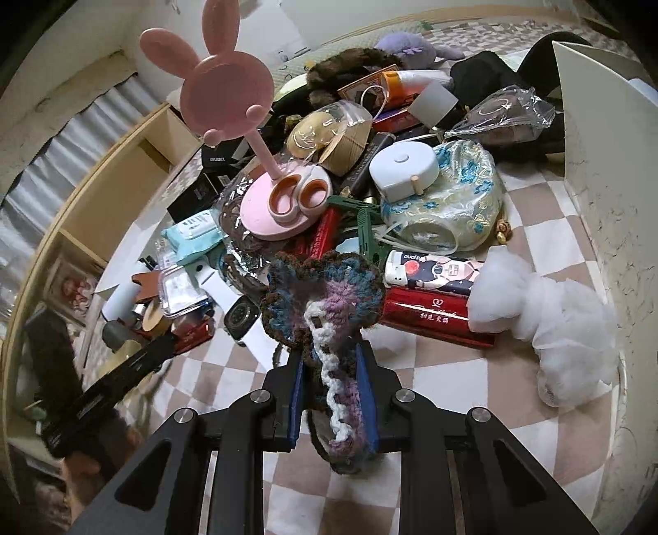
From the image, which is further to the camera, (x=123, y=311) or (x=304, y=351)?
(x=123, y=311)

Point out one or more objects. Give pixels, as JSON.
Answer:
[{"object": "pale pleated curtain", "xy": [61, 140]}]

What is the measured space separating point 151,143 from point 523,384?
1.46 metres

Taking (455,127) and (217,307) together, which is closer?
(455,127)

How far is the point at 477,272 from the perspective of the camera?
124 mm

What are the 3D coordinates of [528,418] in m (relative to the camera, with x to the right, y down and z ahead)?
(0.090, 0.062, 0.077)

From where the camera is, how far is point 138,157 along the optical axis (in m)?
0.84

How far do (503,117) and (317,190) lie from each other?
0.17 metres

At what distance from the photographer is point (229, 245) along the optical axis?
0.26 metres

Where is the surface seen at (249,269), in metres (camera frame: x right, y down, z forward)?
(-0.077, -0.013, 0.233)

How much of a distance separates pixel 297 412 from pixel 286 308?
0.05 m

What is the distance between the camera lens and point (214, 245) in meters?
0.27

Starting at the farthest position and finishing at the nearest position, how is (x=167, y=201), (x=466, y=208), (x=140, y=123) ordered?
(x=140, y=123) → (x=167, y=201) → (x=466, y=208)

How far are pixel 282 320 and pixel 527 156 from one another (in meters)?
0.22

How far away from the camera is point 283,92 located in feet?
1.07

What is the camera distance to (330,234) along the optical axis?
20.0 centimetres

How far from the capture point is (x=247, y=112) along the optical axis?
0.14 metres

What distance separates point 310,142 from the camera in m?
0.22
